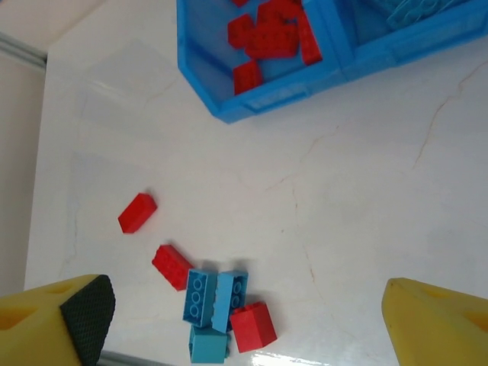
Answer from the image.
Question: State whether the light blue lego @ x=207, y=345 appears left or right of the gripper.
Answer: left

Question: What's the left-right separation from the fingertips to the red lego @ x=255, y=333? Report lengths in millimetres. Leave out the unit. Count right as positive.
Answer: 10

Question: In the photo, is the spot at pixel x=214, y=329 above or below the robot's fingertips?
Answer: below

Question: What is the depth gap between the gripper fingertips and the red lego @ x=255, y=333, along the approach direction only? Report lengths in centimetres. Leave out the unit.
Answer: 13.7

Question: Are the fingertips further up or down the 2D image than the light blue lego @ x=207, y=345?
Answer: up

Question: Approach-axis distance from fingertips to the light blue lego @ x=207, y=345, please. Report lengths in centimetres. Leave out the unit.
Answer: 15.2

